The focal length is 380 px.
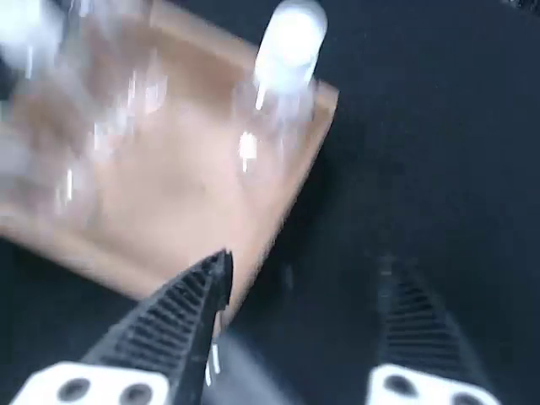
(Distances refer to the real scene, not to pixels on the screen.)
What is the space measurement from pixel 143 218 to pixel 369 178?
6.04 inches

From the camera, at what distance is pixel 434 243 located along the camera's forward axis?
10.22 inches

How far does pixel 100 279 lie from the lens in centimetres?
23.3

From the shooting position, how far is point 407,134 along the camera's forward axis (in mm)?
272

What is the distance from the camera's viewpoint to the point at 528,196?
0.273 metres

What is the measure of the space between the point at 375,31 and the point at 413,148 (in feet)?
0.304

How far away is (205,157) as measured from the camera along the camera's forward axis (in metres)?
0.254

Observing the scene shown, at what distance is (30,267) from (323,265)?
7.08 inches

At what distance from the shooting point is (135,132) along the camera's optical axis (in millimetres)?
254

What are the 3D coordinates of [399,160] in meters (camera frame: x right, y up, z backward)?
(0.094, 0.025, -0.267)

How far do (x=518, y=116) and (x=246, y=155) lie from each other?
20.4 centimetres

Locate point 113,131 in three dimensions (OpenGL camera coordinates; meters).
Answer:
(-0.100, 0.043, -0.253)

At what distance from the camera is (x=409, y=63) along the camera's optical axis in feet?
0.926

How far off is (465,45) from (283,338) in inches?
9.89

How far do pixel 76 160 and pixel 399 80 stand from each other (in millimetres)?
230

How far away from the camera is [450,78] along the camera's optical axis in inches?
11.16

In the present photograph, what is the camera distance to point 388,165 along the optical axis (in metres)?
0.266

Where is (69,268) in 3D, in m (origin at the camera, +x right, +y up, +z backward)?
(-0.118, -0.043, -0.232)
